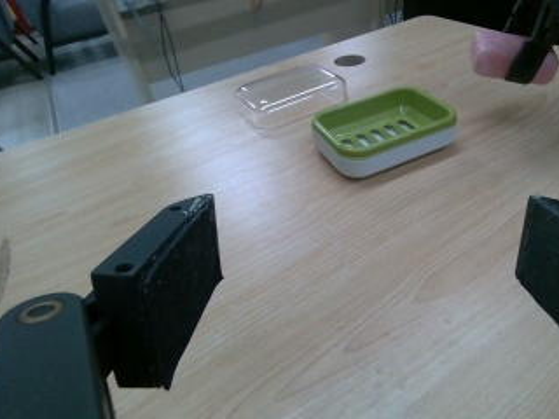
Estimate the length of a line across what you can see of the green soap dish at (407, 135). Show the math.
Real size ≈ 13.6 cm
Edge pixels: (322, 151), (451, 108)
Size in pixels = √((451 − 322)² + (151 − 108)²) = 136 px
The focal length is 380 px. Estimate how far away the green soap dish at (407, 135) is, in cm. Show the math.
Distance from the camera = focal length × real size / size in pixels = 380 × 13.6 / 136 = 38.0 cm
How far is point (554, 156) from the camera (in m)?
0.362
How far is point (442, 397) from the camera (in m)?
0.210
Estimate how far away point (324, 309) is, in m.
0.260
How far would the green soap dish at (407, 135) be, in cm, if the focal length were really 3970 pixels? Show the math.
Distance from the camera = focal length × real size / size in pixels = 3970 × 13.6 / 136 = 397.0 cm
